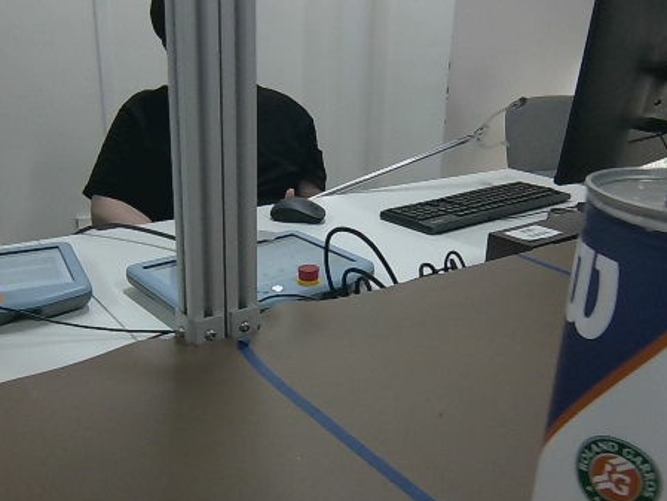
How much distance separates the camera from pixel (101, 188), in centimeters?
153.2cm.

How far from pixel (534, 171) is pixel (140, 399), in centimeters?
205.9cm.

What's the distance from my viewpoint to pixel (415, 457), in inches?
17.2in.

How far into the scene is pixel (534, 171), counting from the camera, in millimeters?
2348mm.

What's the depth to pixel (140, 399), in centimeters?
49.6cm.

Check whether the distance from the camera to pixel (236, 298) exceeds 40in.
No.

